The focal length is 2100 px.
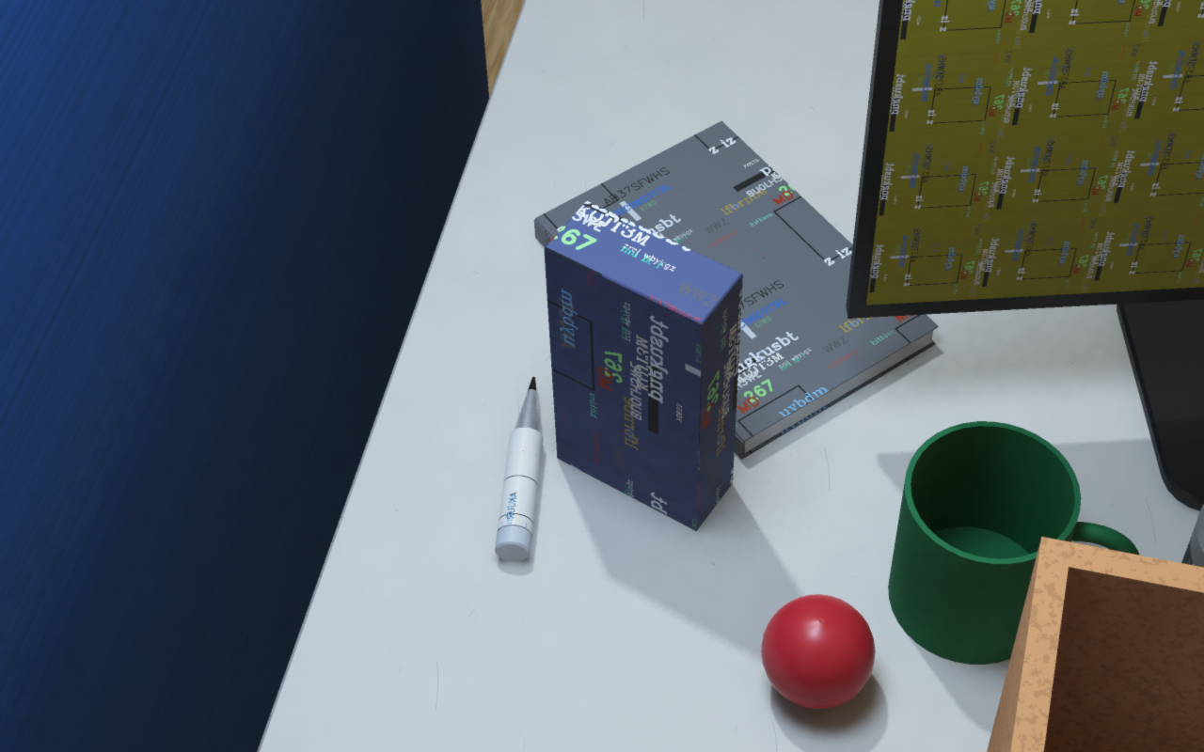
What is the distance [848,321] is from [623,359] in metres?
0.20

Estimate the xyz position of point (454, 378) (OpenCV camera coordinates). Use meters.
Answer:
(-0.084, 0.001, 1.198)

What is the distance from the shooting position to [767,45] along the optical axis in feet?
4.48

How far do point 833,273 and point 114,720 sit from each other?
48.2 cm

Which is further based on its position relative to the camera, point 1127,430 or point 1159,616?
point 1127,430

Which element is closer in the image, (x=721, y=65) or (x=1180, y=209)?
(x=1180, y=209)

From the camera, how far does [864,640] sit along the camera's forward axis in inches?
40.60

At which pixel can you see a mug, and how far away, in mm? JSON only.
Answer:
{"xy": [983, 515], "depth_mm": 1112}

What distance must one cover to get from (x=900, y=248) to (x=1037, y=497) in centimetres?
14.6

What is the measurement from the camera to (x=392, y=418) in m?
1.18

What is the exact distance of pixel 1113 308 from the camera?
122.0cm

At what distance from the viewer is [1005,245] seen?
42.09 inches

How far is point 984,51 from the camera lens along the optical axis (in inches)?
37.90

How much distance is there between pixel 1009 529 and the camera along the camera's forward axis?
43.76 inches

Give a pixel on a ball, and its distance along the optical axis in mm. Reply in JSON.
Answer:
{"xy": [817, 651], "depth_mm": 1020}

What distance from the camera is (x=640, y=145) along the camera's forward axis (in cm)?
131.0

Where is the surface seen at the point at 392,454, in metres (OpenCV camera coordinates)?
(-0.116, 0.044, 1.165)

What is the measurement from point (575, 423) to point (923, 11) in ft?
1.00

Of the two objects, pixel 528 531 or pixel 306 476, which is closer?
pixel 528 531
